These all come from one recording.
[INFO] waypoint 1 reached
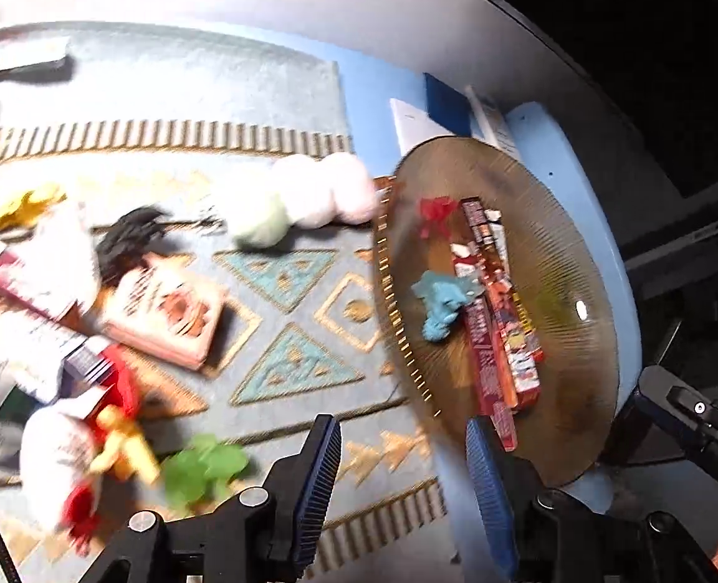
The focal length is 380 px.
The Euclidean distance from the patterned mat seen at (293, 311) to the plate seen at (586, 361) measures 25.8 centimetres.
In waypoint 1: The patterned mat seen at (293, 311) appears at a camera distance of 23.3 centimetres.
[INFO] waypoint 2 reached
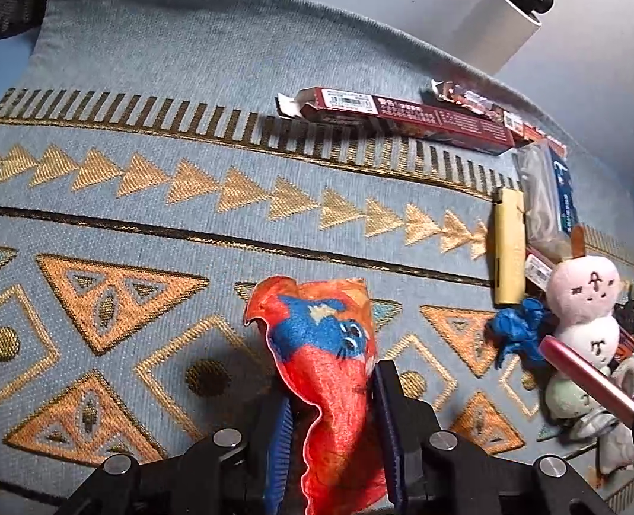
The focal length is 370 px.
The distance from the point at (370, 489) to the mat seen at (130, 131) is 19.7 centimetres.
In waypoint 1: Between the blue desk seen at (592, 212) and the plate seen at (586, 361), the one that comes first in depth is the plate.
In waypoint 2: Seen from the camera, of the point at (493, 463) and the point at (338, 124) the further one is the point at (338, 124).
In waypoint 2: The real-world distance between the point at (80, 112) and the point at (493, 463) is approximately 23.7 centimetres.
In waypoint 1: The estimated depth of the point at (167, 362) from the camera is 18.3 centimetres.
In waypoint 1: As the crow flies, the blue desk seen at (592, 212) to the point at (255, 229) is 37.1 centimetres.
